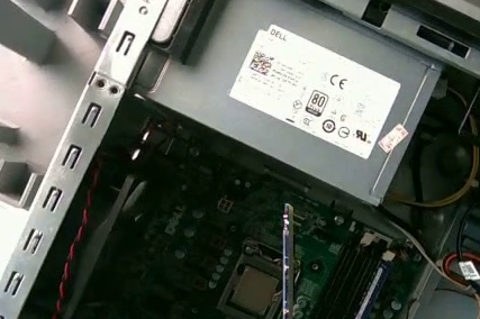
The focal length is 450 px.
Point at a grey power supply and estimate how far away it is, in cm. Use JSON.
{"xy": [287, 78], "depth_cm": 22.6}
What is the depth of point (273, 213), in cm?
36.9
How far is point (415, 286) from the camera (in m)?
0.381
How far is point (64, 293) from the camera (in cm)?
22.3
